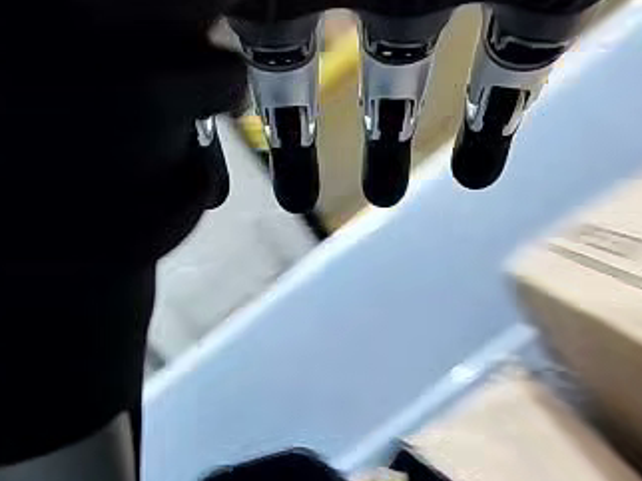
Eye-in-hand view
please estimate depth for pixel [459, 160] The depth is 17cm.
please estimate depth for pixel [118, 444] The depth is 7cm.
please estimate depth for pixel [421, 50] The depth is 14cm.
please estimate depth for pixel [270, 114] The depth is 16cm.
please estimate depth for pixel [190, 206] The depth is 6cm.
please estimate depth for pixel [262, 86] The depth is 15cm.
